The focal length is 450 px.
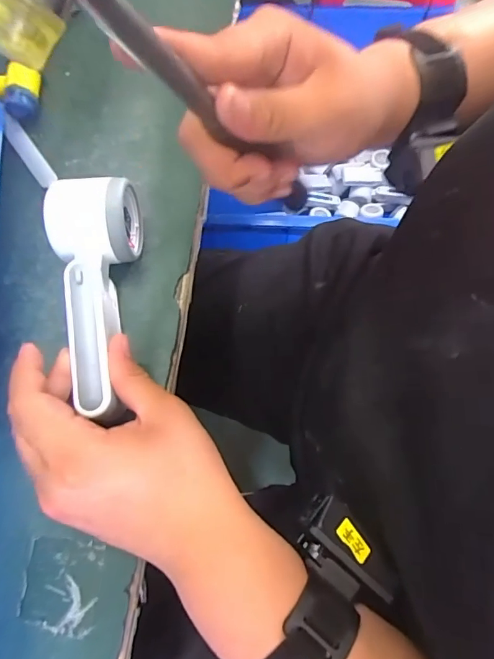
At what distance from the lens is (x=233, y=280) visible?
47.7 cm

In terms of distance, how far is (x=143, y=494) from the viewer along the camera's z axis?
22.6cm

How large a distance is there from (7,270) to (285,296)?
25.2 cm

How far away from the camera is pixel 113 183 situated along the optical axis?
31.3 centimetres

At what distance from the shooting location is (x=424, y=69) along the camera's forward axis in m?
0.272

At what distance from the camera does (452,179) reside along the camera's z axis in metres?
0.251

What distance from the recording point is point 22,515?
286 millimetres

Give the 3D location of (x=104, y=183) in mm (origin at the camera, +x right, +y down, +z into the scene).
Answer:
(-100, -102, 315)

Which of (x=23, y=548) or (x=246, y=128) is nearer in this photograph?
(x=246, y=128)

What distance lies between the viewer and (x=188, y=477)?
0.233 m

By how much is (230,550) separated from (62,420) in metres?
0.108

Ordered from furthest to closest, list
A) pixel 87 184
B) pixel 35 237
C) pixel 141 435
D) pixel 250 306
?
pixel 250 306
pixel 35 237
pixel 87 184
pixel 141 435

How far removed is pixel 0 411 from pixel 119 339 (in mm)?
102

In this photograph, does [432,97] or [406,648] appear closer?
[406,648]

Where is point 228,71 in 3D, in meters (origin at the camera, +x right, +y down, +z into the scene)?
(-0.008, -0.117, 0.205)

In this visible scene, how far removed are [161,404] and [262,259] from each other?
0.883 feet

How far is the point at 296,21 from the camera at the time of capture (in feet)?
0.744

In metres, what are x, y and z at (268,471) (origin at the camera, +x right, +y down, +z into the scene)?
(0.052, 0.345, 1.094)

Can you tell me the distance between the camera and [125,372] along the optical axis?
0.275 m

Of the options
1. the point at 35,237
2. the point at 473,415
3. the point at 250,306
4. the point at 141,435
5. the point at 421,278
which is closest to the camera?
the point at 473,415

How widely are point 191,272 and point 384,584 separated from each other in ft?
0.799

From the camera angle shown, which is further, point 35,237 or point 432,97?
point 35,237
